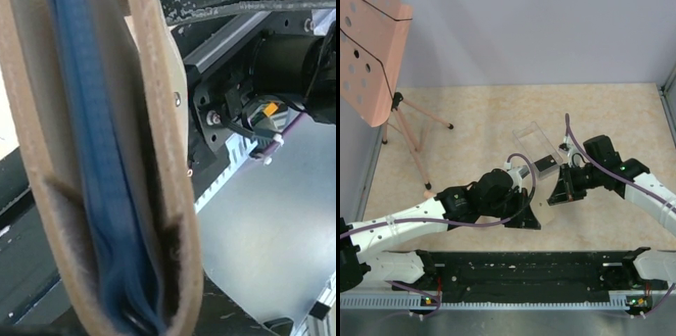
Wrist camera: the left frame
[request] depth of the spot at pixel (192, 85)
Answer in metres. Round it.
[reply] I'd say 0.38 m.
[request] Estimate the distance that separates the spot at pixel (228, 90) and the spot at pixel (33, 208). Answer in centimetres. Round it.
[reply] I'd say 20 cm.
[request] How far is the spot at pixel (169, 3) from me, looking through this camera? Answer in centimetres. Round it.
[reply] Depth: 12 cm.
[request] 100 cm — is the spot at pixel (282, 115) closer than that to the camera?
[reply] Yes.
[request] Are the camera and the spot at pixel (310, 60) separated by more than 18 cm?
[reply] Yes.
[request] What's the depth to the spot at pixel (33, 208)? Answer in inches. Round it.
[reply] Somewhere near 12 in.
